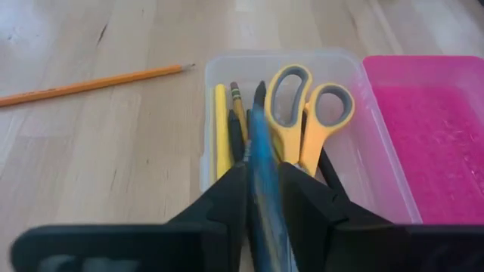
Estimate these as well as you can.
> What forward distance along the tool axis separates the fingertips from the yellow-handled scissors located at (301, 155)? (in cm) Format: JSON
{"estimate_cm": 7.4}
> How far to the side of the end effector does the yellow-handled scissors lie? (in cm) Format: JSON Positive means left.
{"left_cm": -3.5}
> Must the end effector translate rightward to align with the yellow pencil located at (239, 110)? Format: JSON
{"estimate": false}
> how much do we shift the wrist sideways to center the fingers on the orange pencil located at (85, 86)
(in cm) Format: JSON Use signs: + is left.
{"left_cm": 15.4}
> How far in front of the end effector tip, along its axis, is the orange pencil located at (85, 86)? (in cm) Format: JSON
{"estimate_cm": 12.8}
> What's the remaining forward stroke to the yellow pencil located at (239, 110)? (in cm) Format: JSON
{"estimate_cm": 10.7}
